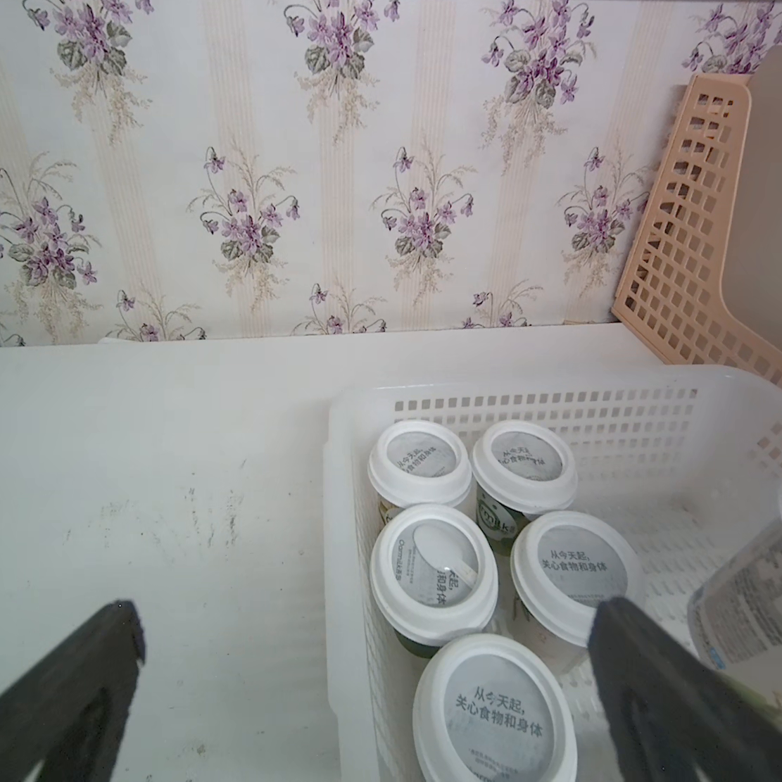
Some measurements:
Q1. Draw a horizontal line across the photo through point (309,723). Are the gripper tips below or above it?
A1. above

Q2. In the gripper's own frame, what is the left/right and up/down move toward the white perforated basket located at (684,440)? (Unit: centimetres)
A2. 25.3 cm to the right and 14.1 cm down

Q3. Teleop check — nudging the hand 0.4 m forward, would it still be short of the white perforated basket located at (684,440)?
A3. no

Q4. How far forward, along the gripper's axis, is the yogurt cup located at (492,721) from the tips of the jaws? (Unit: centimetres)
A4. 5.8 cm

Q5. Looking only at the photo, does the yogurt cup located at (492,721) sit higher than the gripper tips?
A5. no

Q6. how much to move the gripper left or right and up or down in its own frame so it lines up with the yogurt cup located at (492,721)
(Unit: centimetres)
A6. 5.5 cm to the right and 14.6 cm down

